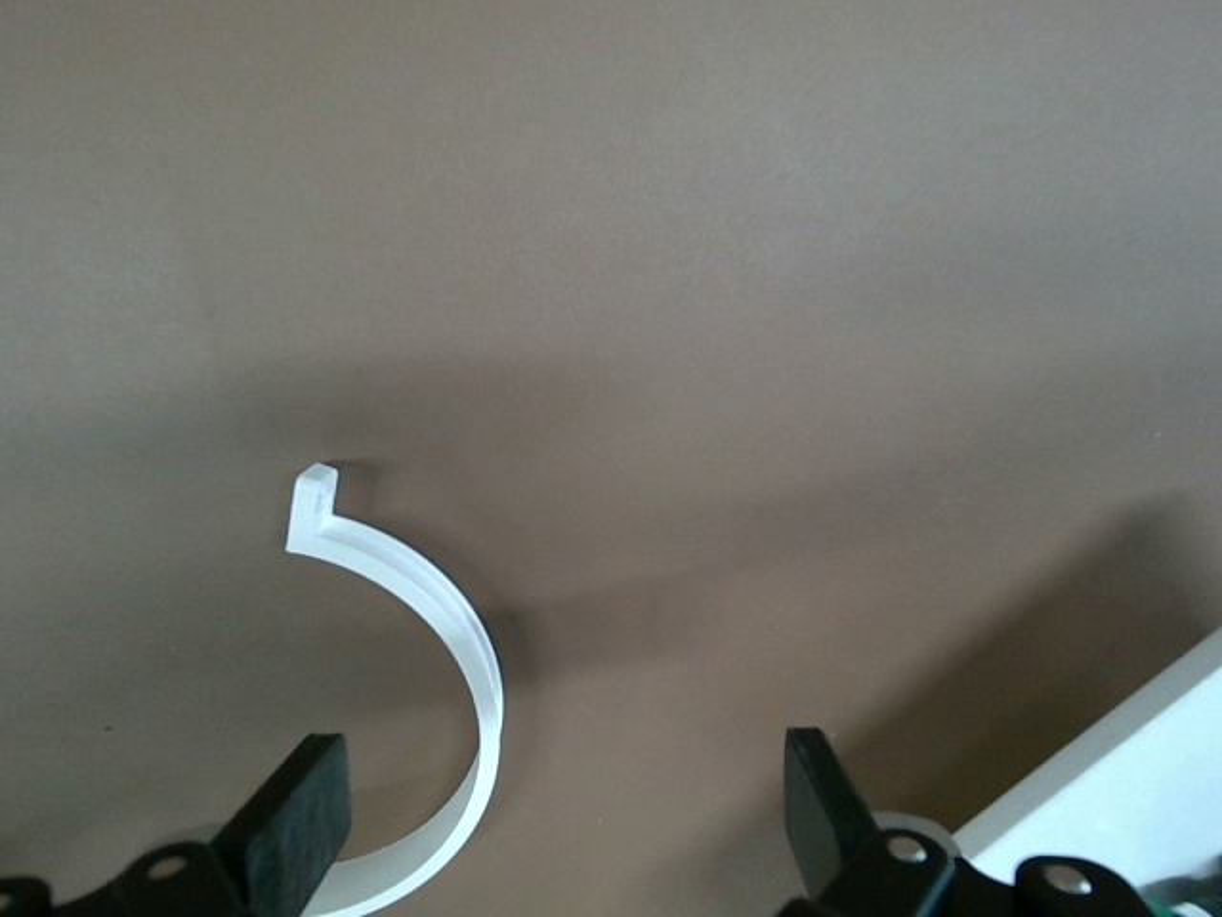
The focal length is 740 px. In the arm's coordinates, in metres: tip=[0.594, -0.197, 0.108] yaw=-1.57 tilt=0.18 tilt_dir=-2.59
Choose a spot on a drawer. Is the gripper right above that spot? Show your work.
Drawer: pixel (1125, 786)
Spot straight below the gripper: (559, 562)
Gap right in the picture ≈ 0.175 m
Gap up in the picture ≈ -0.056 m
Picture right, in the arm's axes = (cos(yaw), sin(yaw)) = (cos(-1.57), sin(-1.57)) = (0.001, -1.000)
Picture up, in the arm's axes = (-sin(yaw), cos(yaw)) = (1.000, 0.001)
Move = gap right × picture right + gap up × picture up = 0.175 × (0.001, -1.000) + (-0.056) × (1.000, 0.001) = (-0.056, -0.175) m
Goal = tip + move = (0.594, -0.197) + (-0.056, -0.175) = (0.538, -0.372) m
Distance to move = √((-0.056)² + (-0.175)²) = 0.184 m
Lined up (within 0.02 m)? 0.184 ≥ 0.02, so no
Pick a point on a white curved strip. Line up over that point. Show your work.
White curved strip: pixel (428, 614)
Spot straight below the gripper: (559, 562)
Gap right in the picture ≈ -0.045 m
Gap up in the picture ≈ -0.009 m
Picture right, in the arm's axes = (cos(yaw), sin(yaw)) = (cos(-1.57), sin(-1.57)) = (0.001, -1.000)
Picture up, in the arm's axes = (-sin(yaw), cos(yaw)) = (1.000, 0.001)
Move = gap right × picture right + gap up × picture up = -0.045 × (0.001, -1.000) + (-0.009) × (1.000, 0.001) = (-0.009, 0.045) m
Goal = tip + move = (0.594, -0.197) + (-0.009, 0.045) = (0.585, -0.152) m
Distance to move = √((-0.009)² + 0.045²) = 0.046 m
Lined up before the move (within 0.02 m)? 0.046 ≥ 0.02, so no
